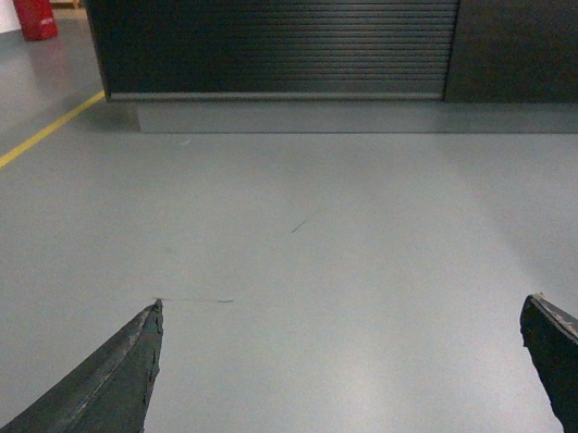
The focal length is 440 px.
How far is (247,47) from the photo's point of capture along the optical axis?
64.88 inches

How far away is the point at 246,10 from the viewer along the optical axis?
5.203ft

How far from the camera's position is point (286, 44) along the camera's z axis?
64.42 inches

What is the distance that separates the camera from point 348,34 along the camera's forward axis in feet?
5.27

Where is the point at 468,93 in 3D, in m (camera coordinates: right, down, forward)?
(0.696, -0.479, 1.673)

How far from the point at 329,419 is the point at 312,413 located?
29 millimetres

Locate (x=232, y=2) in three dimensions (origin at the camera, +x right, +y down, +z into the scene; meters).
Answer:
(-0.204, -0.774, 1.576)

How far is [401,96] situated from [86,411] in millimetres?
1773

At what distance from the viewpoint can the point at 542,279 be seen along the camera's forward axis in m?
1.02

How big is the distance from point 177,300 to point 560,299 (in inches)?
33.59

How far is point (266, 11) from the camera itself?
5.198 feet

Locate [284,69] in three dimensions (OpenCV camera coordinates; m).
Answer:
(-0.016, -0.568, 1.679)

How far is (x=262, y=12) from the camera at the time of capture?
1587 mm

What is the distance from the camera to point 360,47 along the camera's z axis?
1.63 m

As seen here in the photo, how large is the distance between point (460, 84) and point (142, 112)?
50.95 inches

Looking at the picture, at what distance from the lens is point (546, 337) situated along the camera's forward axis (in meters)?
0.09

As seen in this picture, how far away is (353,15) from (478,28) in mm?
455

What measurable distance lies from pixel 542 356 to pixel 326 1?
5.495 feet
